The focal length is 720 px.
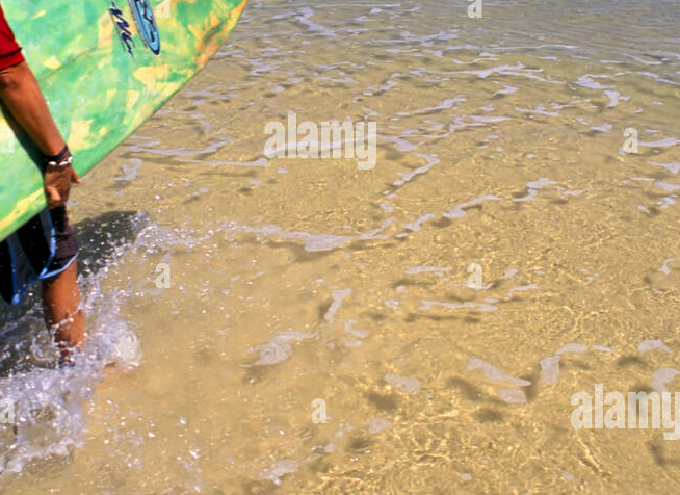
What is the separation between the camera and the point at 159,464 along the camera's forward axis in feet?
7.63

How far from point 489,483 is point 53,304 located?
63.3 inches

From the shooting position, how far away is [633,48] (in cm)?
706

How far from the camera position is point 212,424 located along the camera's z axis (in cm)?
249

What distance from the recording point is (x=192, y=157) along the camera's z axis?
4.71 m

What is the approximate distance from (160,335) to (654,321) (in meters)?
2.01

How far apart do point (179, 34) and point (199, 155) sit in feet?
4.38

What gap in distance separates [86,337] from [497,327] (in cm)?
165

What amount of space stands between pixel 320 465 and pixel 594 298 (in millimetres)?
1485

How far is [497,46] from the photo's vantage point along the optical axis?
7.20 metres

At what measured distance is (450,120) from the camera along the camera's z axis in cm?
522

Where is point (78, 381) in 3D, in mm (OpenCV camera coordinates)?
(-957, 483, 2633)

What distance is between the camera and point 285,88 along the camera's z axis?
604cm

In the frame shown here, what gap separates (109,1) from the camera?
2.99m

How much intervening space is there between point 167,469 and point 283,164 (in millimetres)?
2568

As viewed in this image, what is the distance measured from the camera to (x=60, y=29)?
273cm

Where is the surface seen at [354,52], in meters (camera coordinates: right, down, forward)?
(0.14, -1.96, 7.06)

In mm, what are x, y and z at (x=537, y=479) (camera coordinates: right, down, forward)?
(600, 705, 2272)

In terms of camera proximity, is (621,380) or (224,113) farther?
(224,113)

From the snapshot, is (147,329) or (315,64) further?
(315,64)

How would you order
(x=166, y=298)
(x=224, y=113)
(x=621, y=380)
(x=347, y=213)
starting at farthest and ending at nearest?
(x=224, y=113)
(x=347, y=213)
(x=166, y=298)
(x=621, y=380)

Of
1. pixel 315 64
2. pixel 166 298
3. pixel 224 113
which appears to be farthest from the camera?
pixel 315 64

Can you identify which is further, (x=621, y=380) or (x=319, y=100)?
(x=319, y=100)
